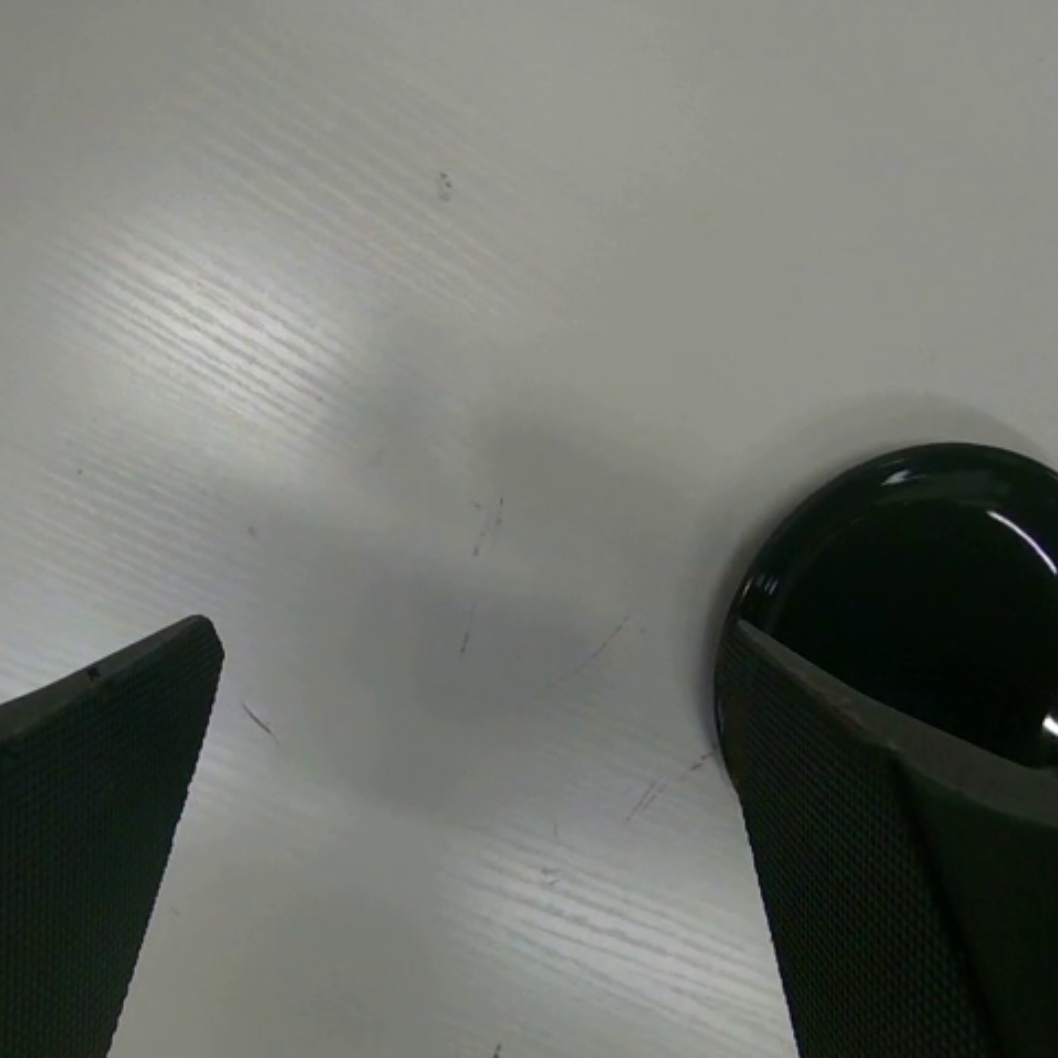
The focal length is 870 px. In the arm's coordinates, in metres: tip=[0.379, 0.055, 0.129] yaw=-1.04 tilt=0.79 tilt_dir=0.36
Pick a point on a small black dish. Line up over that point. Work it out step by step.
Small black dish: at (951, 578)
Spot straight below the gripper: (417, 550)
Gap right in the picture ≈ 0.171 m
Gap up in the picture ≈ -0.010 m
Picture right, in the arm's axes = (cos(yaw), sin(yaw)) = (cos(-1.04), sin(-1.04)) = (0.506, -0.862)
Picture up, in the arm's axes = (-sin(yaw), cos(yaw)) = (0.862, 0.506)
Move = gap right * picture right + gap up * picture up = 0.171 * (0.506, -0.862) + (-0.010) * (0.862, 0.506) = (0.078, -0.152) m
Goal = tip + move = (0.379, 0.055) + (0.078, -0.152) = (0.457, -0.097) m
Distance to move = sqrt(0.078^2 + (-0.152)^2) = 0.171 m
Lined up already (within 0.02 m)? 0.171 >= 0.02, so no
